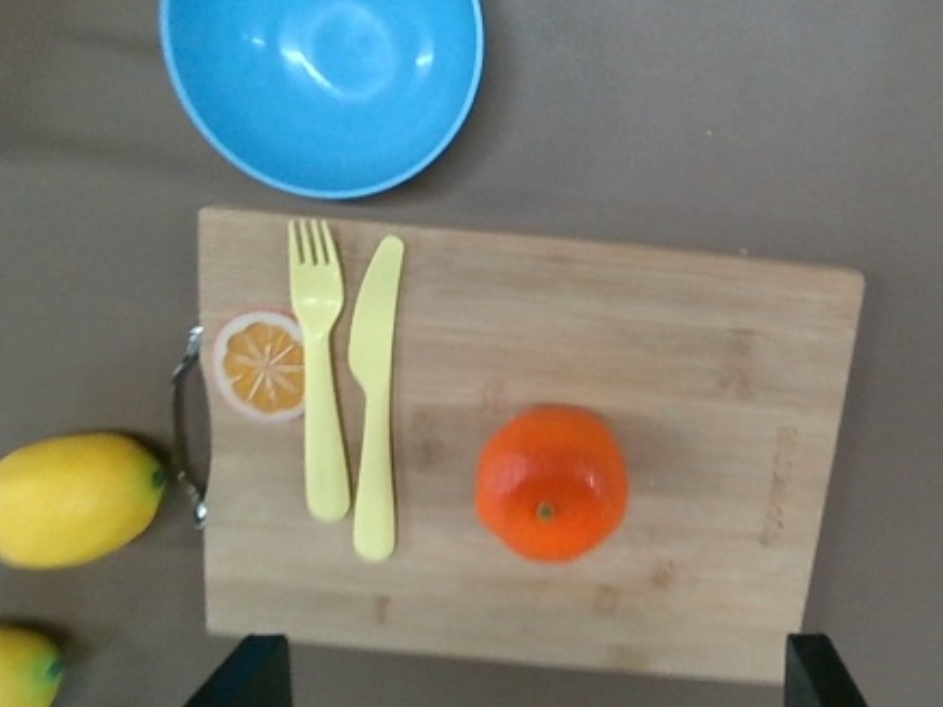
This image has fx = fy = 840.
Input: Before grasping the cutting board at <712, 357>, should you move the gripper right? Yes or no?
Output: Yes.
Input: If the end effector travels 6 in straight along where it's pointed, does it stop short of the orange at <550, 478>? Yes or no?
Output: Yes.
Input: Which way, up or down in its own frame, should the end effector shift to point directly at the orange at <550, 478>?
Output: In the gripper's own frame, pointing straight at the orange at <550, 478> requires the gripper to move down.
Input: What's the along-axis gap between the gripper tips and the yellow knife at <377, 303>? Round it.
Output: 26 cm ahead.
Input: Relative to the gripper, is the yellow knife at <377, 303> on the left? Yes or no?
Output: Yes.
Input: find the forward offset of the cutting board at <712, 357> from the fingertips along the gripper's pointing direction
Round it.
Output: The cutting board at <712, 357> is 27 cm ahead.
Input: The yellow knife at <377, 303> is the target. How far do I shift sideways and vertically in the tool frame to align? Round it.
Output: The gripper should go 10 cm to the left and 6 cm up.
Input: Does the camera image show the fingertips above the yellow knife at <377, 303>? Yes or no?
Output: No.
